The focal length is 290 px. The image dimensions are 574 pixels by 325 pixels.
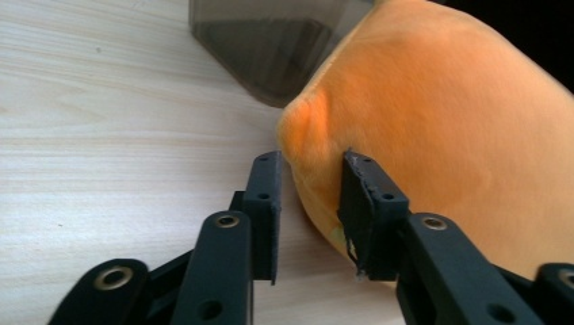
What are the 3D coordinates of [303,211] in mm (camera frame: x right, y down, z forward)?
(10, 28, 170)

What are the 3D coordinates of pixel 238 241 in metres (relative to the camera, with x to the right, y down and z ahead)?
(-0.010, 0.017, 0.063)

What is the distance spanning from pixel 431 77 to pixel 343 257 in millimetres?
99

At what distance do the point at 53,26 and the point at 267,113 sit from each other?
155 mm

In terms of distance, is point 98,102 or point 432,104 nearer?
point 432,104

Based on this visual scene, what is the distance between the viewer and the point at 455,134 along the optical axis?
122 mm

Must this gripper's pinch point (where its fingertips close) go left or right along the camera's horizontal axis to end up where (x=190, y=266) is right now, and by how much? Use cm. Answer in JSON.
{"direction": "left", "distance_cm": 2.8}

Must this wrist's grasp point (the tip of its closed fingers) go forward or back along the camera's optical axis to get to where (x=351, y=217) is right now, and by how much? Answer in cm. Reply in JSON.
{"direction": "back", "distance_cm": 2.1}

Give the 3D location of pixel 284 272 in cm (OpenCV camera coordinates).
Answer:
(-0.1, 5.3, 14.2)

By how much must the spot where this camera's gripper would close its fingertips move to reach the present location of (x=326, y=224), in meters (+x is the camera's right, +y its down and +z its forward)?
(0.008, 0.020, 0.018)

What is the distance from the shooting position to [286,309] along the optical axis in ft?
0.430

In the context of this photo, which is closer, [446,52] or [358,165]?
[358,165]

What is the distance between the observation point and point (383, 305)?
0.486 ft

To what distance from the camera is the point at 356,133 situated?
0.372 ft

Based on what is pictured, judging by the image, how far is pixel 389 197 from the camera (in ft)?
0.253

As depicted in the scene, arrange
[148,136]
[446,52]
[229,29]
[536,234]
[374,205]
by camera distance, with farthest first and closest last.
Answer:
[229,29], [148,136], [446,52], [536,234], [374,205]

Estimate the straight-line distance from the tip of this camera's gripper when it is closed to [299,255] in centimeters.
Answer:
5.5

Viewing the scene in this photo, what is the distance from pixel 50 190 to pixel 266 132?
4.73 inches

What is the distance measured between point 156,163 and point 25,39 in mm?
123

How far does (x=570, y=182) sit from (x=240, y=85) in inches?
7.62

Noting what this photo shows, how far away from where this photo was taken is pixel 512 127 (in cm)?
11.8

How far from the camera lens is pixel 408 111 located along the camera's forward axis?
0.414ft

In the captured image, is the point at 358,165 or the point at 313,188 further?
the point at 313,188

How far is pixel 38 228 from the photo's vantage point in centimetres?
11.7

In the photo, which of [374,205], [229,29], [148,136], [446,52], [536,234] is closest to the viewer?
[374,205]

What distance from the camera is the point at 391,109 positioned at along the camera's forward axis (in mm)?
128

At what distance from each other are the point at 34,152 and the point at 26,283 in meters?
0.063
